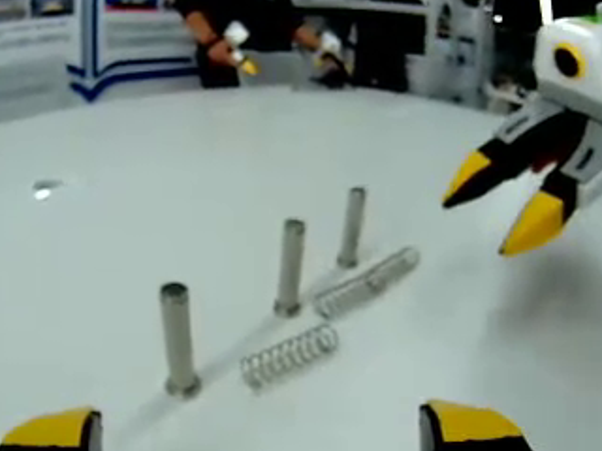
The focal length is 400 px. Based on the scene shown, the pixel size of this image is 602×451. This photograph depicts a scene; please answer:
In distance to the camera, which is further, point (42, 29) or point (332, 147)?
point (42, 29)

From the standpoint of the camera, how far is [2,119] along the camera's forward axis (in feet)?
2.470

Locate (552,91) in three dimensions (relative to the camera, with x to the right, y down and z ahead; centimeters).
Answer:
(19.2, -9.9, 24.5)

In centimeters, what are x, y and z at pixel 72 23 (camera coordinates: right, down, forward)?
(-118.0, -108.9, 166.6)

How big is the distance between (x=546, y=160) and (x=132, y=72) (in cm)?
232.9

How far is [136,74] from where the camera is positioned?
6.950 feet

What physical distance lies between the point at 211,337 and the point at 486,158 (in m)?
0.218

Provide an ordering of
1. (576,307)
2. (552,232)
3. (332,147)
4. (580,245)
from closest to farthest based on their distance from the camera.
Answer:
(552,232) → (576,307) → (580,245) → (332,147)

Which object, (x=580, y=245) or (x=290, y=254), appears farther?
(x=580, y=245)

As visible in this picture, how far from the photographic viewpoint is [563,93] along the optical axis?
0.770 feet

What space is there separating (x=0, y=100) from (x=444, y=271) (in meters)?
1.006

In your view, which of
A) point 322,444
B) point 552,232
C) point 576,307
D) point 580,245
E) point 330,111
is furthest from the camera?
point 330,111

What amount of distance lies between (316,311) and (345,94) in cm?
127.0

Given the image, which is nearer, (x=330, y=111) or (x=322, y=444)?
(x=322, y=444)

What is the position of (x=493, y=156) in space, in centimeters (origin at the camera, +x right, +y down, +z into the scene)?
(13.9, -4.8, 26.0)

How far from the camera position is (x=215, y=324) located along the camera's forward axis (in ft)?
0.719

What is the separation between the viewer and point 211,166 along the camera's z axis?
0.484 m

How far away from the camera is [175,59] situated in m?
2.300

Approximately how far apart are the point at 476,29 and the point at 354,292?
3451 millimetres

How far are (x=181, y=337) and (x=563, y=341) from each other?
241mm

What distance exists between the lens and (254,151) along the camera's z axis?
563 mm

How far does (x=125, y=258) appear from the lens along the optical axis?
270 mm

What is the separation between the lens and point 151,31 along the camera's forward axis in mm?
2078
